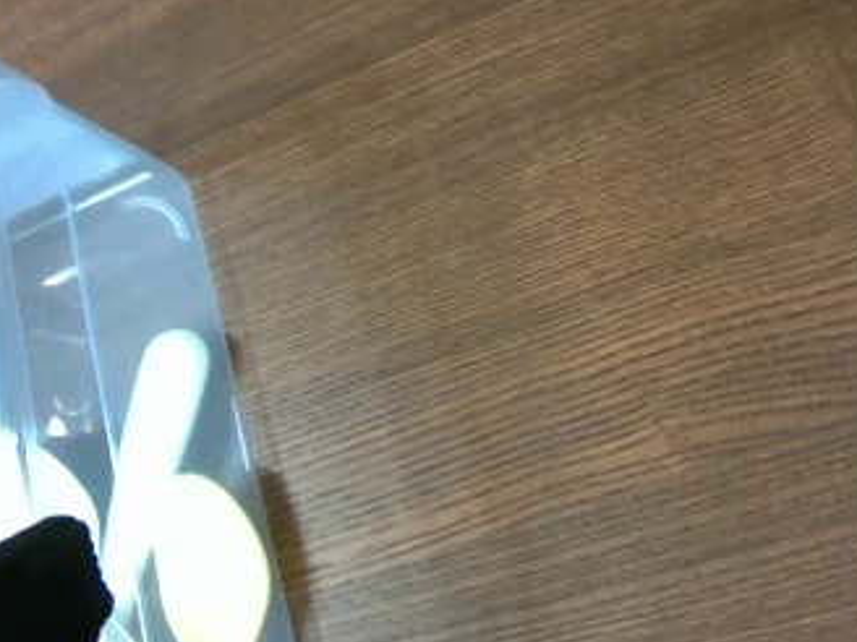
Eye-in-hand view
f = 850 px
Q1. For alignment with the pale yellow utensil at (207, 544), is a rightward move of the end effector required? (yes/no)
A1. no

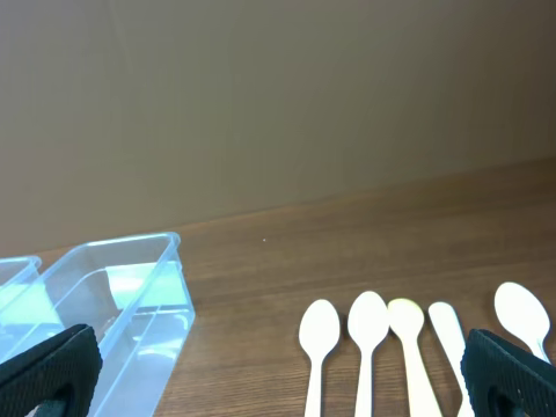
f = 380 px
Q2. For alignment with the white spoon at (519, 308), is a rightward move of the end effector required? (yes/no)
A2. yes

